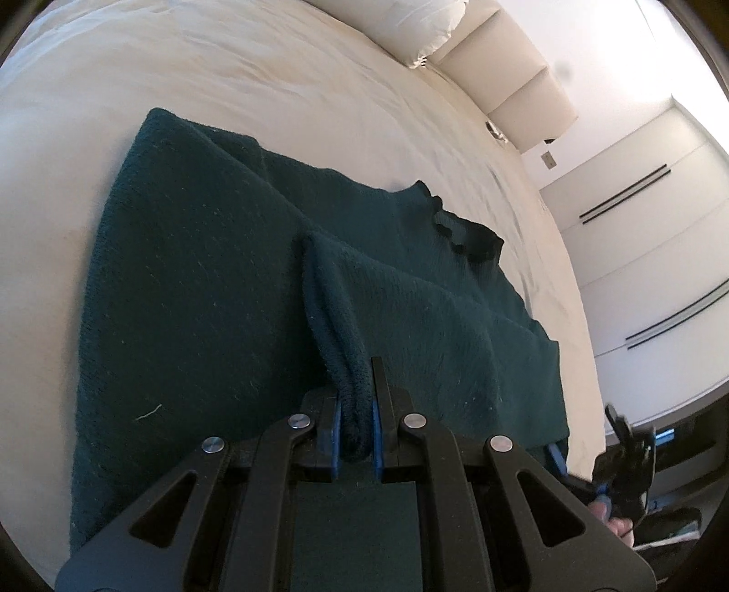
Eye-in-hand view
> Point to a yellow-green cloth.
no yellow-green cloth in this image
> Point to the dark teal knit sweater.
(196, 291)
